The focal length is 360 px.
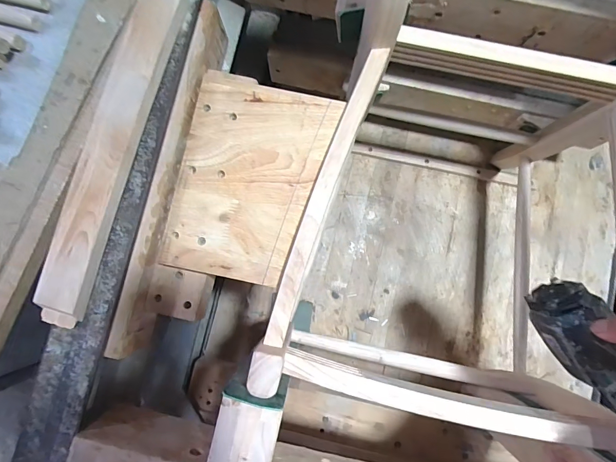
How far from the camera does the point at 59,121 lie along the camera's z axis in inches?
18.28

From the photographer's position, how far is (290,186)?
0.436m

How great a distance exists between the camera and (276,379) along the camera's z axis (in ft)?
1.179

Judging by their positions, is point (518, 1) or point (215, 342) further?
point (215, 342)

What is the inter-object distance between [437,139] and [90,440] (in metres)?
0.821

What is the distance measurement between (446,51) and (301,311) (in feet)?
1.824

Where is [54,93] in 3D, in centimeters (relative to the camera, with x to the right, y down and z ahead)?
(-32.6, -17.6, 47.1)

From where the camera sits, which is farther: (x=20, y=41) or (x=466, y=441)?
(x=466, y=441)

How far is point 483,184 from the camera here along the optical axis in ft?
2.721

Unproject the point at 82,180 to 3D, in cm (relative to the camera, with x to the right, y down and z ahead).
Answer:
(-23.4, -5.3, 37.9)

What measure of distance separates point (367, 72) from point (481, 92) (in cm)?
32.5

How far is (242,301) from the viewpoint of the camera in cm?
82.1

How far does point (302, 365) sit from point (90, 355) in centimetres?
22.5

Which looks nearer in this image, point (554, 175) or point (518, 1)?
point (518, 1)

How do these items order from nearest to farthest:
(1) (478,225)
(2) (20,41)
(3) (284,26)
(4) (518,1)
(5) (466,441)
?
(4) (518,1) < (2) (20,41) < (3) (284,26) < (5) (466,441) < (1) (478,225)

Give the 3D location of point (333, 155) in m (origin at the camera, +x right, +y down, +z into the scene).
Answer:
(0.030, -0.087, 0.423)

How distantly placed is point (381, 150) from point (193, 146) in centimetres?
50.5

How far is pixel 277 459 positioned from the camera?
16.07 inches

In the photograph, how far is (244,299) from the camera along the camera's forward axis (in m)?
0.822

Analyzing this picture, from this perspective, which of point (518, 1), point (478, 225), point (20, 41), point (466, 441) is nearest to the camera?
point (518, 1)

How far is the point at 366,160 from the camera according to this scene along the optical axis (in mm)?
840

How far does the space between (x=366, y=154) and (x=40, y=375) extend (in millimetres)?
699

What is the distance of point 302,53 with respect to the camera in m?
0.673
